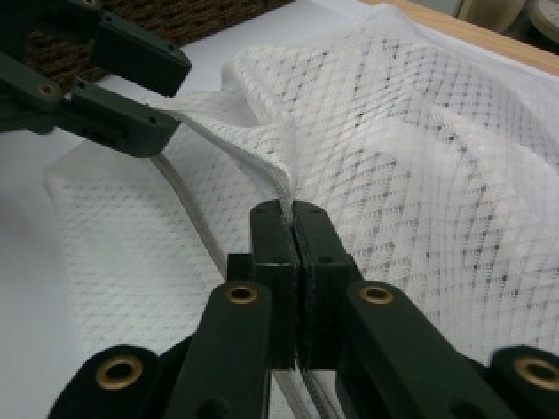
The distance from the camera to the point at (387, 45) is 19.7 cm.
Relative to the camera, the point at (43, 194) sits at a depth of 21.3 cm.
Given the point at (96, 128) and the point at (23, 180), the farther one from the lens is the point at (23, 180).
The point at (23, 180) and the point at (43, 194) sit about 2.1 cm from each other.
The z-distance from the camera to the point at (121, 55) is 19.0 cm.
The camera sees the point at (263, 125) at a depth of 17.2 cm.
